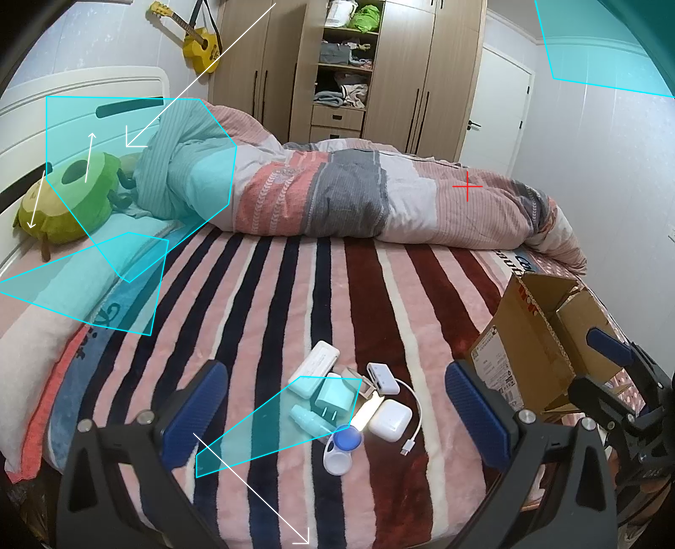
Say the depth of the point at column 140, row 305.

37.4 cm.

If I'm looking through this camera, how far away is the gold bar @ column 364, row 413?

The camera is 28.7 cm from the gold bar @ column 364, row 413.

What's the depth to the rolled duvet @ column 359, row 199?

That's 55.9 cm.

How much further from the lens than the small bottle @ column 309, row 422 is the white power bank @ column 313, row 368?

That's about 5.8 cm.

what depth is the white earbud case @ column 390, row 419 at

About 27.9 cm.

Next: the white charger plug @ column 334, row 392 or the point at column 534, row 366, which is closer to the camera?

That would be the point at column 534, row 366.

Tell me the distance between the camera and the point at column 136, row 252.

That's 45.2 cm.

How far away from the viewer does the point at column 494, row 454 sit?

It's about 6.0 cm away.

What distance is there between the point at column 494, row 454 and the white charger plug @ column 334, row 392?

Around 25.5 cm.

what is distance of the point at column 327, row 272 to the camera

52.1 cm or so.

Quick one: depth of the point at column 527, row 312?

Around 22.7 cm.

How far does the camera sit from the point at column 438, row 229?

Roughly 61.2 cm.

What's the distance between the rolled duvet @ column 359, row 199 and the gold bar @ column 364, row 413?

~44.4 cm

